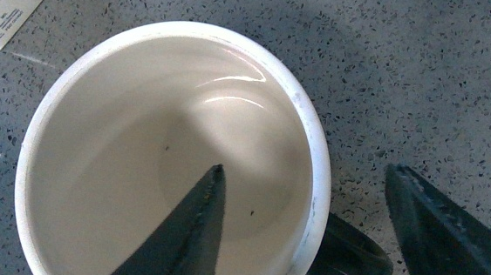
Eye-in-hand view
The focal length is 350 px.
**Question:** Which way to the cup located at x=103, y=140 from the tool tip, left or right? Answer in a sentence.
**Answer:** The answer is left.

**Question:** Looking at this photo, what's the depth of the cup? Tell me briefly.
**Answer:** 0.135m, roughly.

